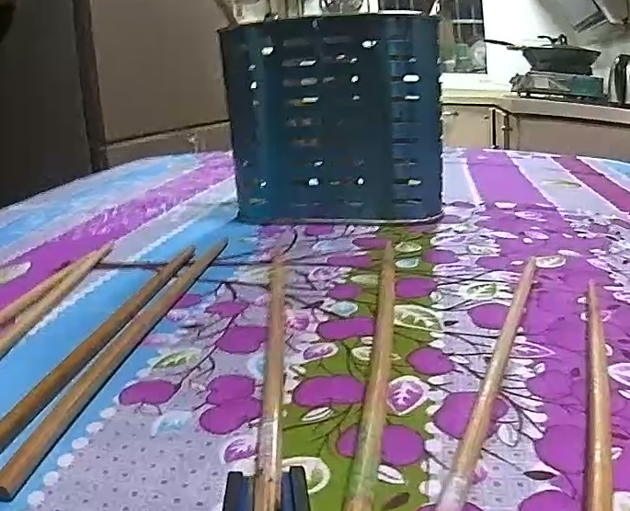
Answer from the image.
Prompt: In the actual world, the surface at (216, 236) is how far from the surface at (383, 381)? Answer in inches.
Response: Roughly 8.8 in.

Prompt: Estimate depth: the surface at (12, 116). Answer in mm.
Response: The depth is 1070 mm.

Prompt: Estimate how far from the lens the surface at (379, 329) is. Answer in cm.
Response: 21.5 cm, roughly.

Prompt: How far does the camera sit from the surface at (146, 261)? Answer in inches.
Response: Approximately 13.0 in.

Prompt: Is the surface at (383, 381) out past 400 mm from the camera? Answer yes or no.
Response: no

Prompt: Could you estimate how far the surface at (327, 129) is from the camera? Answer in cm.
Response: Somewhere near 36.7 cm.

